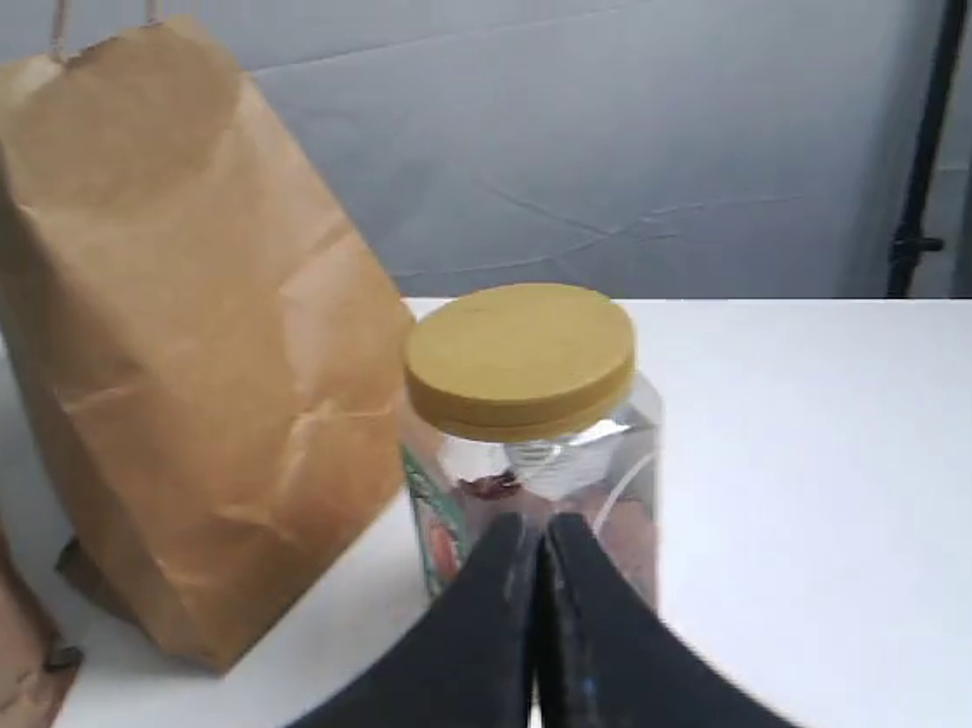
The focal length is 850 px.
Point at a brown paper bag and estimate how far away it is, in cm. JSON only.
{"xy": [203, 320], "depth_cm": 38.6}
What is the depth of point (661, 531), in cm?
45.7
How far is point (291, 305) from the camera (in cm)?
43.6
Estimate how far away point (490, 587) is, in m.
0.093
